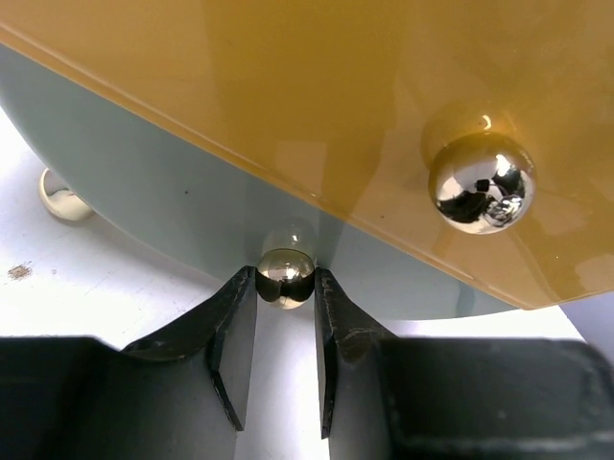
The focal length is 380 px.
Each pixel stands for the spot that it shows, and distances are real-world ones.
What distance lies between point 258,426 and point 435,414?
16.1 cm

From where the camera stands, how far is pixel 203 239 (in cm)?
13.0

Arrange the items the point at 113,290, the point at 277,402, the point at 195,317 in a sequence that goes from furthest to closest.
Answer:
the point at 277,402 > the point at 113,290 > the point at 195,317

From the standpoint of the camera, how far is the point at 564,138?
0.083 metres

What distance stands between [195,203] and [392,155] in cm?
6.0

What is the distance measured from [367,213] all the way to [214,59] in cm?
5.9

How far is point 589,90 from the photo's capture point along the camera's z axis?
2.92 inches

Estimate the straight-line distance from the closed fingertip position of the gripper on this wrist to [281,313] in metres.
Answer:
0.061

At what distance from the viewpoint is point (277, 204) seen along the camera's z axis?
0.367ft

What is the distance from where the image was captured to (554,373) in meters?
0.032

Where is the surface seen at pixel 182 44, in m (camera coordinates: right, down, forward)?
(-0.023, -0.038, 0.074)

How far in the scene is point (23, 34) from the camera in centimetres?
7.5

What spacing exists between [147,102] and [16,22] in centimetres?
2.7

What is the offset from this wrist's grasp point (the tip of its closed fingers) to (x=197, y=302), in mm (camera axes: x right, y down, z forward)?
(-43, 16, 29)

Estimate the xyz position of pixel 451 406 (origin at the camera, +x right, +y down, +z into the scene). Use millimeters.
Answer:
(12, 14, 30)

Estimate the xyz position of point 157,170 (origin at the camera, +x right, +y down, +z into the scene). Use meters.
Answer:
(-0.039, -0.018, 0.104)

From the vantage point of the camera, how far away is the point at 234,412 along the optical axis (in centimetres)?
9.2

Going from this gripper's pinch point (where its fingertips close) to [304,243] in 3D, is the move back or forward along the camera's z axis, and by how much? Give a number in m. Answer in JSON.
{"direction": "back", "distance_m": 0.022}

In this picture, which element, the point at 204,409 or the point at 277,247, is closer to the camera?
the point at 204,409

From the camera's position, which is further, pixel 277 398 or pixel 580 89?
pixel 277 398

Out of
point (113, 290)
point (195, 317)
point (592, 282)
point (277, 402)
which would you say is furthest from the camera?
point (277, 402)

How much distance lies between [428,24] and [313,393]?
0.580 feet

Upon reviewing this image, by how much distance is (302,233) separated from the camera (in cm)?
12.3

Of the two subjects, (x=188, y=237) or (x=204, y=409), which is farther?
(x=188, y=237)

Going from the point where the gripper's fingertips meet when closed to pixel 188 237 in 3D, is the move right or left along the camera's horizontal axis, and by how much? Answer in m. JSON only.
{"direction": "left", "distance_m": 0.033}

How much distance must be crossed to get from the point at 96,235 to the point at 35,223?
0.074ft

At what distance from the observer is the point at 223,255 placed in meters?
0.138
